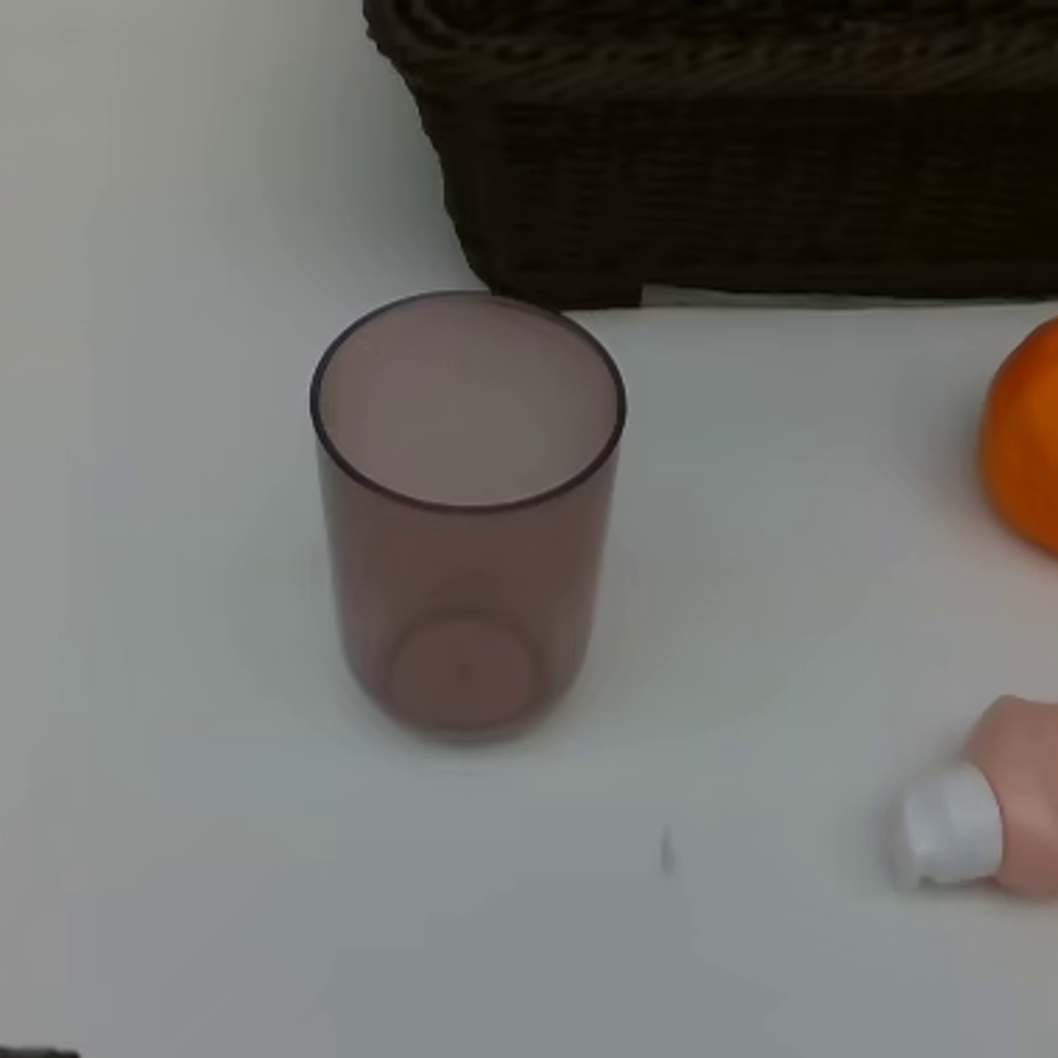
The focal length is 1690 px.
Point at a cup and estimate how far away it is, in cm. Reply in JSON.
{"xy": [467, 520], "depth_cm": 36.0}
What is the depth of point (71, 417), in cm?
50.9
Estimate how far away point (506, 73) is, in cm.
44.3
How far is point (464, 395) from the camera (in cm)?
41.5
